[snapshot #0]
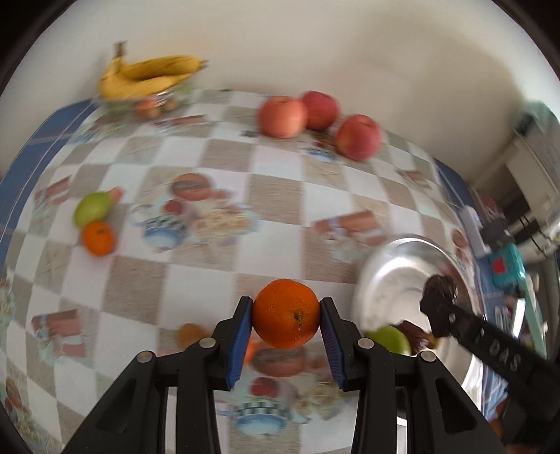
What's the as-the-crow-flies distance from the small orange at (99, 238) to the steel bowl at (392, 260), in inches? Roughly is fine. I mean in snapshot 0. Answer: Approx. 12in.
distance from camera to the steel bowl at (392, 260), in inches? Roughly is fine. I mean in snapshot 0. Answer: Approx. 9in.
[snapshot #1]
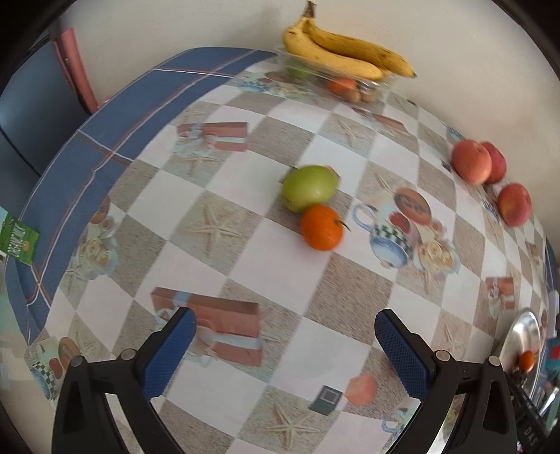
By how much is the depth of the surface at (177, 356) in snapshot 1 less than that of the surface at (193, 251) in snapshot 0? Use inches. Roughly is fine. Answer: 4in.
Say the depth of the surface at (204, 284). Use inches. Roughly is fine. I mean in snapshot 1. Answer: Approx. 6in.
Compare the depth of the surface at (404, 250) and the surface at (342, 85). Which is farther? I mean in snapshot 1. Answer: The surface at (342, 85).
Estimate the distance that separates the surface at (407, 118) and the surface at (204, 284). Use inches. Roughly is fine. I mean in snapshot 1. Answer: Approx. 15in.
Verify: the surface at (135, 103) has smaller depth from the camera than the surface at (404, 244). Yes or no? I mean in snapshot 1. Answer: No.
